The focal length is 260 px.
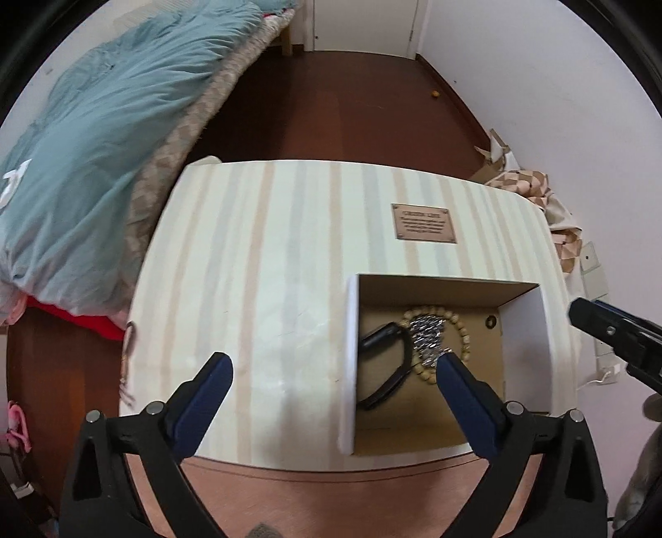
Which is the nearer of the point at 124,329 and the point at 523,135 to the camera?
the point at 124,329

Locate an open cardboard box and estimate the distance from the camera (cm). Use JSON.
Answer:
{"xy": [354, 352], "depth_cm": 15.1}

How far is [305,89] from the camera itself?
1137 mm

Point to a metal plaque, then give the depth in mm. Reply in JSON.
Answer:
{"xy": [424, 224], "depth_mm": 273}

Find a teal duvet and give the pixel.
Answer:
[91,145]

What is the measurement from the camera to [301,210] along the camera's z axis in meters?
0.273

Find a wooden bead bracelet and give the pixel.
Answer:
[459, 327]

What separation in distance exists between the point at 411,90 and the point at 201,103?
1.381 m

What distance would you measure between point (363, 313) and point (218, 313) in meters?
0.139

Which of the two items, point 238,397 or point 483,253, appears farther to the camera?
point 483,253

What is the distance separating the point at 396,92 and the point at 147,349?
1.631 m

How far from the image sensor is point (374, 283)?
7.22 inches

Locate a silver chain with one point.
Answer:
(428,333)

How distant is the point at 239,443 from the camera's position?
0.604 ft

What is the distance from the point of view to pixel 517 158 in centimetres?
78.4

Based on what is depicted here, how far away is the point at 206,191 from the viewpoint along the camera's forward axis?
28.1 centimetres

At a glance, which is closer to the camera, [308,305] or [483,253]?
[308,305]

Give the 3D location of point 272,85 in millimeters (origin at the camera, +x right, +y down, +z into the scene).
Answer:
(-359, -1161, 1156)

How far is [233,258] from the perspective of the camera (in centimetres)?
24.9

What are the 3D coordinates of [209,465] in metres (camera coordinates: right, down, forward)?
(-0.117, 0.175, 0.172)

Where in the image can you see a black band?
(389, 373)

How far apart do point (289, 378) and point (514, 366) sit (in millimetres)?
221

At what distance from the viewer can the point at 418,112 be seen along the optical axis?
109.2 cm
